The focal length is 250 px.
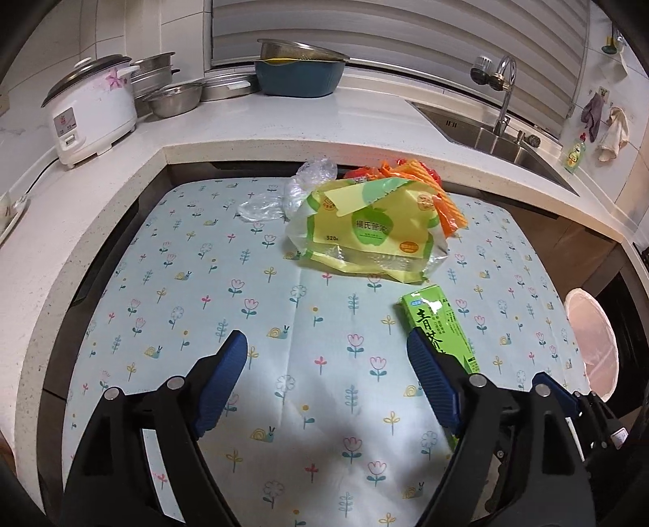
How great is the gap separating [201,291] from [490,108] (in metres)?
1.149

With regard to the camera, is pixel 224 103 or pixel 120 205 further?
pixel 224 103

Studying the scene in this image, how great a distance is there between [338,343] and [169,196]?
0.373m

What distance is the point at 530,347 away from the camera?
21.7 cm

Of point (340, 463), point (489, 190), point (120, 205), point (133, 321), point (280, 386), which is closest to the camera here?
point (340, 463)

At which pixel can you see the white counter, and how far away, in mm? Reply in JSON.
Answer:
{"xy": [284, 118], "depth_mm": 428}

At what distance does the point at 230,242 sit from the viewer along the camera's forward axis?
29.9 centimetres

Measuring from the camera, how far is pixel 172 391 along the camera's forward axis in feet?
0.213

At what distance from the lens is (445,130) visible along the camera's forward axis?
2.437 ft

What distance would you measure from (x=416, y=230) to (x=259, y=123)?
353 mm

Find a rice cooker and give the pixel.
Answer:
[89,110]

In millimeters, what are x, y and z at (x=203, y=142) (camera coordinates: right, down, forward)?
(-203, -202, 347)

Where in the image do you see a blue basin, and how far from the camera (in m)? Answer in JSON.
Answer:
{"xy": [300, 73], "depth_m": 0.494}

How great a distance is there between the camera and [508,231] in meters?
0.363

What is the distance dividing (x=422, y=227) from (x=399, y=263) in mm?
47

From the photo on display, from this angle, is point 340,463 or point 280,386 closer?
point 340,463

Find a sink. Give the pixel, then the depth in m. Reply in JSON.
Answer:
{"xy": [503, 134], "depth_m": 0.708}

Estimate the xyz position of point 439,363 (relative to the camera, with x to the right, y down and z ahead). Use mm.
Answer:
(44, 39, 84)

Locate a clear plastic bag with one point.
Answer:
[289, 196]

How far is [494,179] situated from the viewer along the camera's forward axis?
377mm

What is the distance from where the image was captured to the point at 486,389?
64 mm

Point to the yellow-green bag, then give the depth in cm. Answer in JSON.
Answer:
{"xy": [365, 227], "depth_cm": 25.5}

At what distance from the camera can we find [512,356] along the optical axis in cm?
21.0
